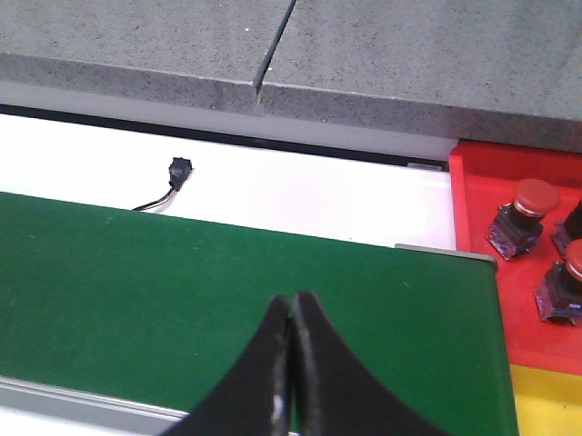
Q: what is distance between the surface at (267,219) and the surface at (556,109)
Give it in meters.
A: Around 0.301 m
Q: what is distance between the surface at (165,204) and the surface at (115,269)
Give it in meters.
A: Around 0.146 m
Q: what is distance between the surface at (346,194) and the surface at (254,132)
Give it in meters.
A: Around 0.135 m
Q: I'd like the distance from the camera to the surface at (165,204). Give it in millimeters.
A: Around 476 mm
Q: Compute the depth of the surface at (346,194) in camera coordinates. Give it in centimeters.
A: Around 49.0 cm
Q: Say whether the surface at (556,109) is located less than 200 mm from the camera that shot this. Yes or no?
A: No
